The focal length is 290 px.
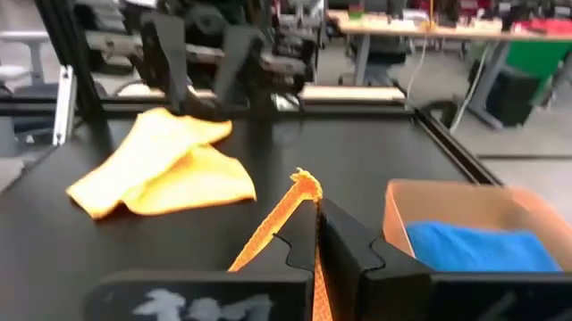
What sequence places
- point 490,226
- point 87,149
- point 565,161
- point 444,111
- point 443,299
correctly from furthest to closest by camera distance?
point 565,161 → point 444,111 → point 87,149 → point 490,226 → point 443,299

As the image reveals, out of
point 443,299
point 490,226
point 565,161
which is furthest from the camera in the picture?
point 565,161

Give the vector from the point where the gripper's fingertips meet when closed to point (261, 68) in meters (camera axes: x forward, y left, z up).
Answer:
(0.147, 0.033, 0.102)

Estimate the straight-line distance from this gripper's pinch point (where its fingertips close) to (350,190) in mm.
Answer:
352

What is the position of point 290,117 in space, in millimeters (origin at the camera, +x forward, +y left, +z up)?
(640, -10, 100)

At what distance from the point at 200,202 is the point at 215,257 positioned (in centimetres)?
9.5

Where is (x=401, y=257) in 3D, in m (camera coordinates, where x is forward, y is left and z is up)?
(0.063, -0.025, -0.021)

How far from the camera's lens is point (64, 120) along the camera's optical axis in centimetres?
52.5

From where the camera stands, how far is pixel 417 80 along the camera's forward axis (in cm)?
313.3

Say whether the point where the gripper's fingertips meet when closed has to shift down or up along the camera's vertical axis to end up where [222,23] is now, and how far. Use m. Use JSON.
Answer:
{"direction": "up", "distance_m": 0.132}

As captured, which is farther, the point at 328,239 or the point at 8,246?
the point at 8,246

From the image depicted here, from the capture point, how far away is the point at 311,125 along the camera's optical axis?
61.4cm

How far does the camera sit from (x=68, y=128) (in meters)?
0.53

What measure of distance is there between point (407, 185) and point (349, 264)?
12.94 inches

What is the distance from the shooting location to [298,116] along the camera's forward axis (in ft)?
2.11

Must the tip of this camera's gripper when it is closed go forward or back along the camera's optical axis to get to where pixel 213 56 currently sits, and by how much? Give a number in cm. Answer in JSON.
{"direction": "forward", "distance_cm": 12.9}

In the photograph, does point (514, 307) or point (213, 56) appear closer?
point (514, 307)

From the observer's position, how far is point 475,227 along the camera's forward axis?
1.254 feet

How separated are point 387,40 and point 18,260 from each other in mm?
2842

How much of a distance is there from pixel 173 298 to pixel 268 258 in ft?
0.10

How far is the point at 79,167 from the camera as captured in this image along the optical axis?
459mm

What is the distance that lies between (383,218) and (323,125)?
291mm

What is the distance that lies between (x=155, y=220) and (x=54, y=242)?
11.2cm

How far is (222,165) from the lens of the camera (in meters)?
0.46

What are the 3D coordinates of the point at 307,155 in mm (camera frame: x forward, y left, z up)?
(521, -39, 12)

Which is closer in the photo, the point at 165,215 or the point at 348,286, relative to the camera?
the point at 348,286

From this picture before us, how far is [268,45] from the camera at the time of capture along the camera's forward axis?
0.26 m
